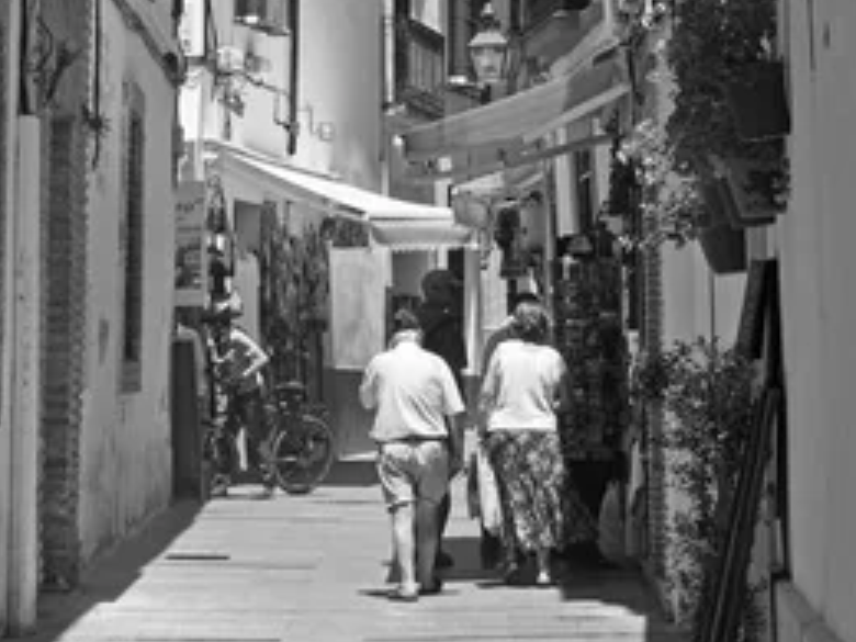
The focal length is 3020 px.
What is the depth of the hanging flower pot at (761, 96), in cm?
846.1
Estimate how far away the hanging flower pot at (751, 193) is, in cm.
861.7
